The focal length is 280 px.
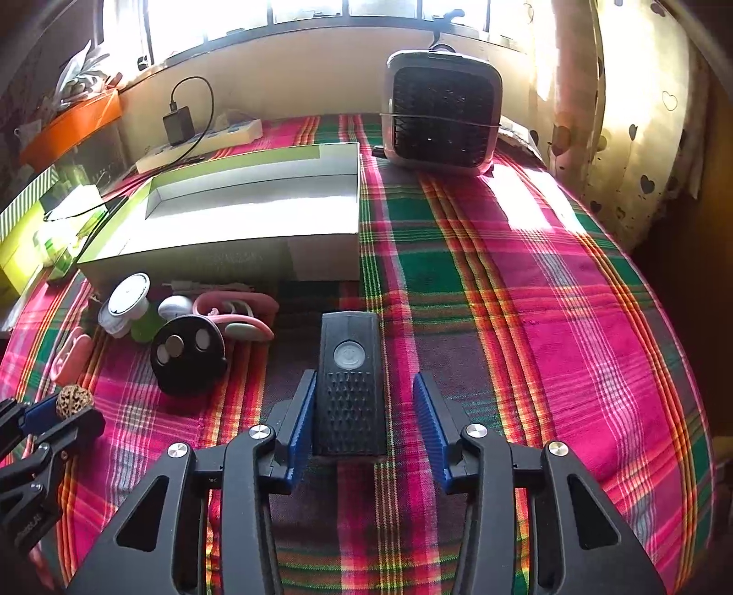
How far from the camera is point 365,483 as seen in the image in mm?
100

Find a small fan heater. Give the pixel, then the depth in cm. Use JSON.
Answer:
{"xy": [442, 115], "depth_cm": 21.0}

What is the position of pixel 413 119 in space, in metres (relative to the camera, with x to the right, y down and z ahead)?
(0.047, -0.177, 0.221)

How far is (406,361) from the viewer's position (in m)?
0.136

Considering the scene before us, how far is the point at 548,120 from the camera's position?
325 mm

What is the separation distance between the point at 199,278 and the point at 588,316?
10.42 inches

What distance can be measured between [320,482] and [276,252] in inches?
4.65

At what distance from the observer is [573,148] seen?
27.8 cm

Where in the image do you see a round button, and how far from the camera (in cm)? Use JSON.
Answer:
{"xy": [350, 354], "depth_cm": 11.5}

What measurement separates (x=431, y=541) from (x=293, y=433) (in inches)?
2.92

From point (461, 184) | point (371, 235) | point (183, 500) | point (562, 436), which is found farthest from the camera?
point (461, 184)

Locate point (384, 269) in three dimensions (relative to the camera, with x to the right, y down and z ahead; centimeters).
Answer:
(1.2, -2.3, 17.6)

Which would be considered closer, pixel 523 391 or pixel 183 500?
pixel 183 500

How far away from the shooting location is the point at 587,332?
0.468ft

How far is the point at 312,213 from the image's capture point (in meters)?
0.214

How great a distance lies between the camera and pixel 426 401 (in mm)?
94

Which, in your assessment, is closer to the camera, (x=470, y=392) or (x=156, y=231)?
(x=470, y=392)

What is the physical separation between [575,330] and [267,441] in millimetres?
180

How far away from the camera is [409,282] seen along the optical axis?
168mm
